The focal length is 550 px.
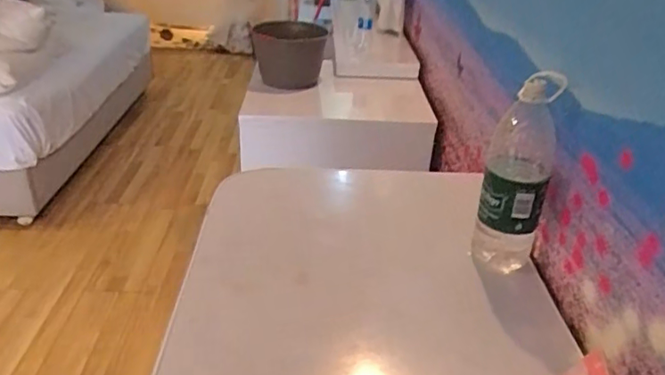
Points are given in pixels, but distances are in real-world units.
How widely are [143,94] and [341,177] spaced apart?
4.929 feet

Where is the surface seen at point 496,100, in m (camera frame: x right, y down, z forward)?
(0.314, -0.167, 1.053)

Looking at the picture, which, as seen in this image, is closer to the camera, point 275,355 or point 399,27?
point 275,355

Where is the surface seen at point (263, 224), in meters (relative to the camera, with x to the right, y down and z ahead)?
(-0.112, 0.060, 0.892)

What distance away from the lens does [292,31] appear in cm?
132.0

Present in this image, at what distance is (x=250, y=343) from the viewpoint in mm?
741

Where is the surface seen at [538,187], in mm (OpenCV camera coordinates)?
(281, -1, 746)

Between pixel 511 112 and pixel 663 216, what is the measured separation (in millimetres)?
235

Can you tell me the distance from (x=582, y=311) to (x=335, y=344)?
0.326 meters

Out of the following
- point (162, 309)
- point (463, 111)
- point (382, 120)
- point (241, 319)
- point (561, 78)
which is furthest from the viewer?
point (162, 309)

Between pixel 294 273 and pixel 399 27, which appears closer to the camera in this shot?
pixel 294 273

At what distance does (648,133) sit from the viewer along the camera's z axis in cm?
58.6

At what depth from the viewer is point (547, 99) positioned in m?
0.711

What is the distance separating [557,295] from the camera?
78.4 centimetres

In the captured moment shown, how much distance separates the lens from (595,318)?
686 millimetres

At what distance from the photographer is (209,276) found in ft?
2.684

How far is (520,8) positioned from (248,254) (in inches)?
23.53

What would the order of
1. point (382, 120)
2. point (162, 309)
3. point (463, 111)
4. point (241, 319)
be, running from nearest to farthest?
point (241, 319)
point (463, 111)
point (382, 120)
point (162, 309)

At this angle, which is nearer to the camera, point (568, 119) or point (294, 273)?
point (568, 119)

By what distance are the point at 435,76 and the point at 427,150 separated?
18.8cm

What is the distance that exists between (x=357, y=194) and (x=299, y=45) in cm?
57.1

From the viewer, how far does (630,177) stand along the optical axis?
0.619m

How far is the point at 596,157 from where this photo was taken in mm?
686
